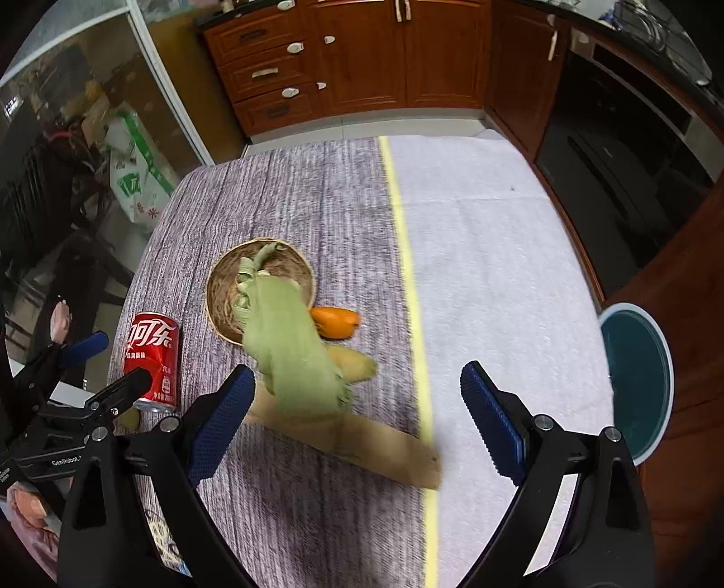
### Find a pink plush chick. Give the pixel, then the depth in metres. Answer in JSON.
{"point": null, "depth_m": null}

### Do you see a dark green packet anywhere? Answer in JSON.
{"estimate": false}

